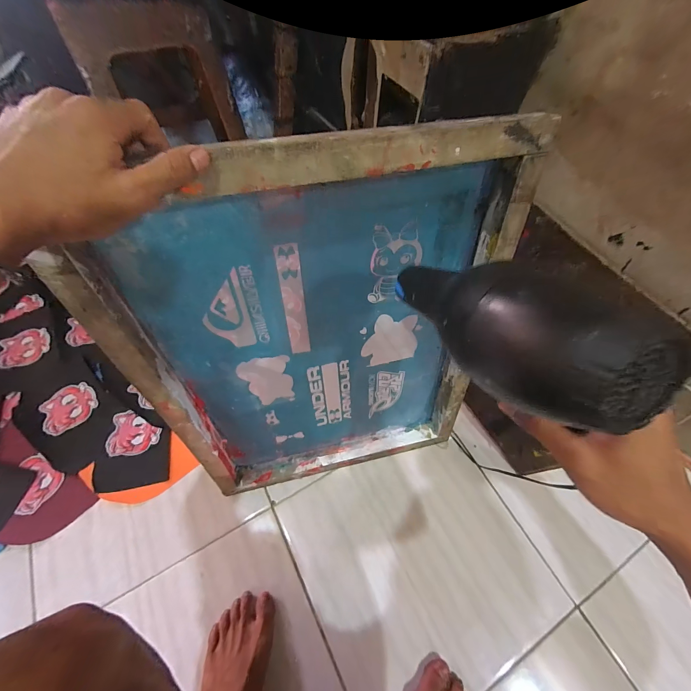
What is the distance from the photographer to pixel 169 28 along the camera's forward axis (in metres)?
0.648

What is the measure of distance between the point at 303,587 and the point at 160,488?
12.72 inches

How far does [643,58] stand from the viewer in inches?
17.87

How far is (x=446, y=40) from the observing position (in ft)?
1.510

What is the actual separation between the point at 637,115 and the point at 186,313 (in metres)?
0.733

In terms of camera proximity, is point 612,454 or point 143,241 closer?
point 612,454

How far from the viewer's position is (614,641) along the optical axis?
1.679ft

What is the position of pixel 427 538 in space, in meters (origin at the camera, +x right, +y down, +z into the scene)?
(0.153, 0.361, 0.573)

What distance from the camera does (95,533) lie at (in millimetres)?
550

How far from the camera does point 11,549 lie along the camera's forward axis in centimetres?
52.5

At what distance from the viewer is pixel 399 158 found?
26.0 cm

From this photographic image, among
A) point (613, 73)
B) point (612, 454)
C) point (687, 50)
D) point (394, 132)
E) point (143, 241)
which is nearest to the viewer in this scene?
point (612, 454)

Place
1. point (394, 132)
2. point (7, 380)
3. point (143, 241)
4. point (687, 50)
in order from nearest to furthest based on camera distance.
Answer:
point (394, 132), point (143, 241), point (687, 50), point (7, 380)

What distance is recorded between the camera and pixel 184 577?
0.522 metres

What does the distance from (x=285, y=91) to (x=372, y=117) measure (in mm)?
295

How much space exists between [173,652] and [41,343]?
689 millimetres

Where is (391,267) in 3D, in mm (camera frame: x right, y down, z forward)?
(56, -94, 372)

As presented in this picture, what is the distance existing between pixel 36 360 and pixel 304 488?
669 millimetres

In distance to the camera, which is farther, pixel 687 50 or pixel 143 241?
pixel 687 50

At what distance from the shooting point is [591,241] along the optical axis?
618mm

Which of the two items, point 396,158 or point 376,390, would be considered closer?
point 396,158

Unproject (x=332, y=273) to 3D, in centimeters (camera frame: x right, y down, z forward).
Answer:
(-1.5, -8.4, 35.9)

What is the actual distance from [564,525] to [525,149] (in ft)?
2.177
